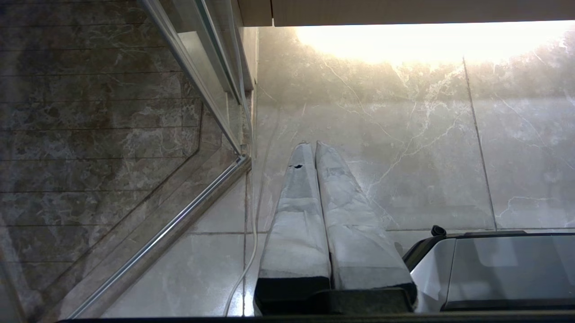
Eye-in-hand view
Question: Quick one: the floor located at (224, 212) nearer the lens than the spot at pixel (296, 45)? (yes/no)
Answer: Yes.

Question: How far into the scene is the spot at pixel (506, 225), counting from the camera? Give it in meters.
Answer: 0.676 m.

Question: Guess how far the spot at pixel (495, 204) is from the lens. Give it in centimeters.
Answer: 68.9 cm.

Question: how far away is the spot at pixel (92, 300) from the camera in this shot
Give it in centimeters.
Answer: 60.9 cm.

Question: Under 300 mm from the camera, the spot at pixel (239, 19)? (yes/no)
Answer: No.

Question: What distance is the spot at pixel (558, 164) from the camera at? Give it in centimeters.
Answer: 70.9 cm.

